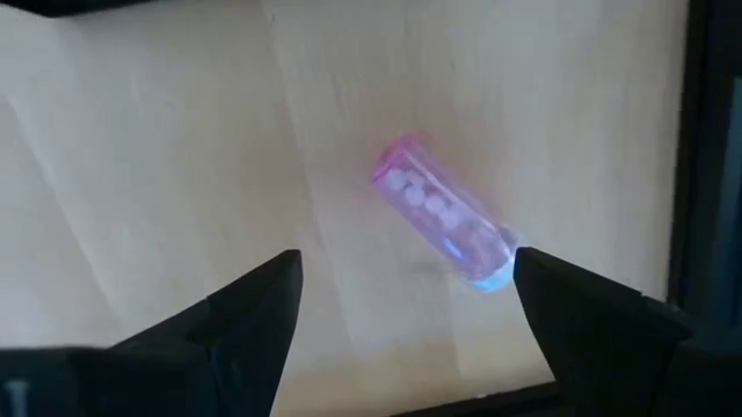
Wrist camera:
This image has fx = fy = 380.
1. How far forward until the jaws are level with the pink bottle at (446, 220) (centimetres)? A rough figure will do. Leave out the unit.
5
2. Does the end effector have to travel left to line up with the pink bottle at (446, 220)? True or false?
false
